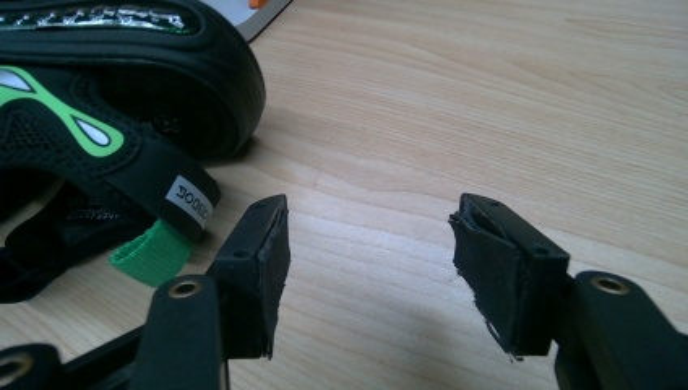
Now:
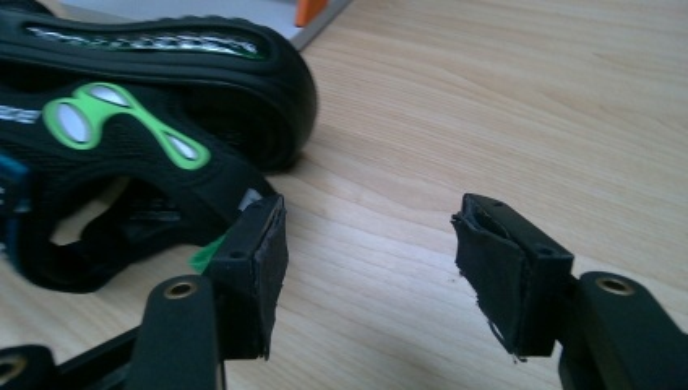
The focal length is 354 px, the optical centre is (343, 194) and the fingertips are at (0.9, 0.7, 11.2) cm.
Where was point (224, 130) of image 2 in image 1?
[158, 116]
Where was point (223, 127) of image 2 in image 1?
[155, 112]
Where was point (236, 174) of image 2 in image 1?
[158, 160]
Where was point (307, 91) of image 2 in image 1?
[248, 70]
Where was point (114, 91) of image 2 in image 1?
[16, 75]
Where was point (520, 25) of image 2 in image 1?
out of view
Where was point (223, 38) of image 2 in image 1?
[141, 11]
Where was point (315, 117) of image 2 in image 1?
[262, 99]
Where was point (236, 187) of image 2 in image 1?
[160, 175]
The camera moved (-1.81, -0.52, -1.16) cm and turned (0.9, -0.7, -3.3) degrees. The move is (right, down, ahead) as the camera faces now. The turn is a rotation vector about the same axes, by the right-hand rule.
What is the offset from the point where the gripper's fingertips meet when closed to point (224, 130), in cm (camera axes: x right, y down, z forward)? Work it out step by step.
Match in image 1: (158, 116)
Lens distortion: small
With the camera's turn undone = (158, 116) rotated by (-0.9, 0.7, 3.3) degrees = (169, 112)
Shift in x = 169 - 224 = -55 px
Pixels from centre = 169 - 343 = -174 px
Depth = (focal length * move right - pixels from centre * move ahead) / shift = (354 * (-1.81) - (-174) * (-1.16)) / (-55) = (-640.74 - 201.84) / (-55) = -842.58 / (-55) = 15.3 cm
Right of the camera = (x - centre x) * depth / focal length = (224 - 343) * 15.3 / 354 = -5.1 cm
Down from the camera = (y - centre y) * depth / focal length = (130 - 194) * 15.3 / 354 = -2.8 cm
From the fingertips = (right, down, depth) - fingertips = (-5.1, -2.8, 15.3) - (0.9, 0.7, 11.2) = (-6.0, -3.5, 4.1) cm
Is that point where the fingertips would close? no
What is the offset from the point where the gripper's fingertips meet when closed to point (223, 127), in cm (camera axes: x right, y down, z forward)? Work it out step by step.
Match in image 1: (155, 112)
Lens distortion: small
With the camera's turn undone = (155, 112) rotated by (-0.9, 0.7, 3.3) degrees = (166, 108)
Shift in x = 166 - 223 = -57 px
Pixels from centre = 166 - 343 = -177 px
Depth = (focal length * move right - pixels from centre * move ahead) / shift = (354 * (-1.81) - (-177) * (-1.16)) / (-57) = (-640.74 - 205.32) / (-57) = -846.06 / (-57) = 14.8 cm
Right of the camera = (x - centre x) * depth / focal length = (223 - 343) * 14.8 / 354 = -5.0 cm
Down from the camera = (y - centre y) * depth / focal length = (127 - 194) * 14.8 / 354 = -2.8 cm
From the fingertips = (right, down, depth) - fingertips = (-5.0, -2.8, 14.8) - (0.9, 0.7, 11.2) = (-5.9, -3.5, 3.6) cm
Is that point where the fingertips would close? no
